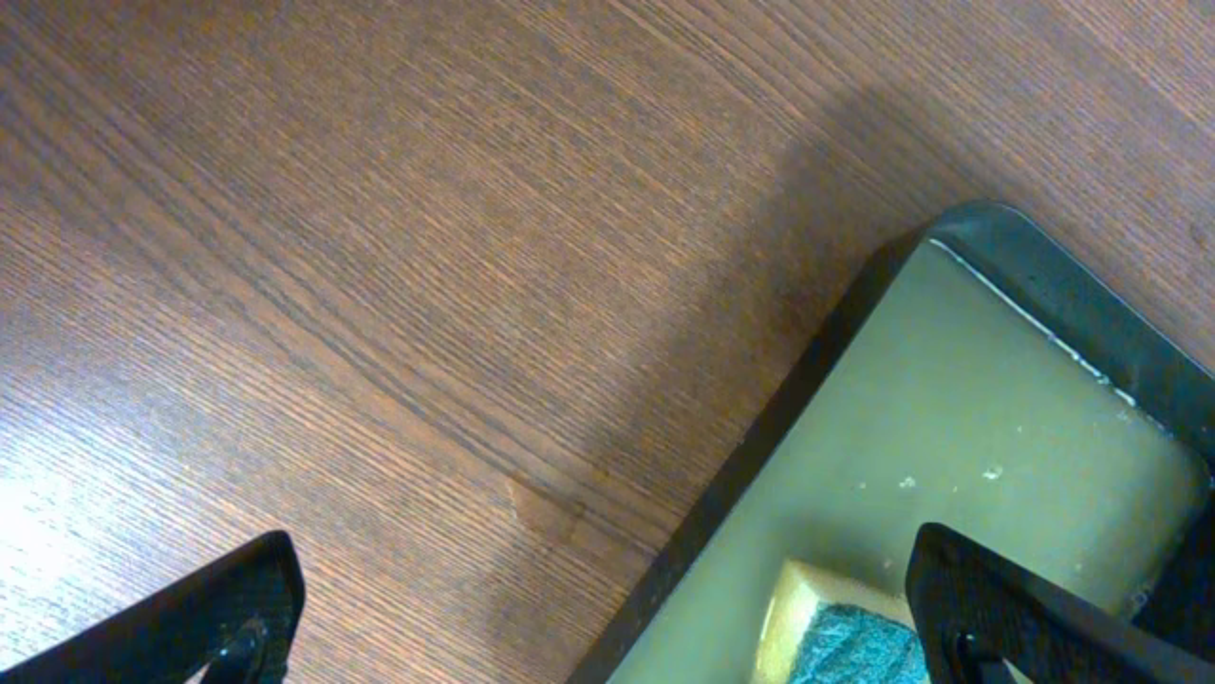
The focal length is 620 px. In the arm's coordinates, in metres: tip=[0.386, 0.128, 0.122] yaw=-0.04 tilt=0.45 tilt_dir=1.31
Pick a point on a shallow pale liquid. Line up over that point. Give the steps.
Shallow pale liquid: at (959, 430)
Going straight down, the gripper lands at: (569, 426)
Error right in the image ≈ 0.153 m
Error up in the image ≈ -0.002 m
Image right, in the arm's axes = (cos(yaw), sin(yaw)) = (cos(-0.04), sin(-0.04)) = (0.999, -0.040)
Image up, in the arm's axes = (-sin(yaw), cos(yaw)) = (0.040, 0.999)
Move = error right × image right + error up × image up = 0.153 × (0.999, -0.040) + (-0.002) × (0.040, 0.999) = (0.153, -0.008) m
Target = tip + move = (0.386, 0.128) + (0.153, -0.008) = (0.539, 0.120) m
Distance to move = √(0.153² + (-0.008)²) = 0.153 m
Lined up to begin with (within 0.02 m)? 0.153 ≥ 0.02, so no
